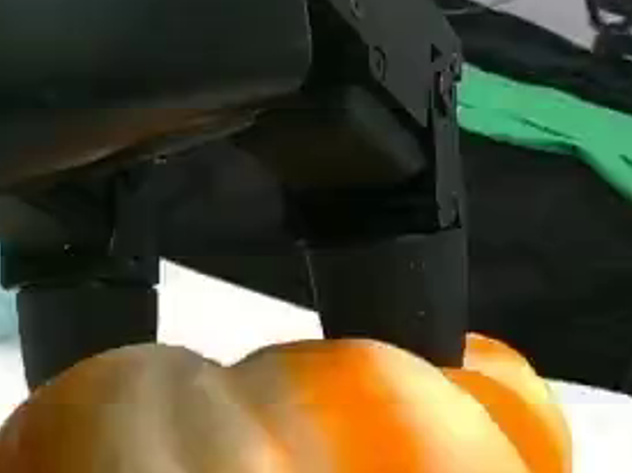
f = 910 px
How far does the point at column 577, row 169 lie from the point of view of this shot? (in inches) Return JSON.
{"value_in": 27.2}
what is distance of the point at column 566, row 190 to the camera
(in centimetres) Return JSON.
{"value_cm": 68.7}
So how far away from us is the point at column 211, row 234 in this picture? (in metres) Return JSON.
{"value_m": 0.655}
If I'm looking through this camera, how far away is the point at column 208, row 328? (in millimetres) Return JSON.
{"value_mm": 444}
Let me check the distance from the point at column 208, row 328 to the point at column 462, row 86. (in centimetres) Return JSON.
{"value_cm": 40.1}
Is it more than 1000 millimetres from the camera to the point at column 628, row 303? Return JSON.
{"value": false}
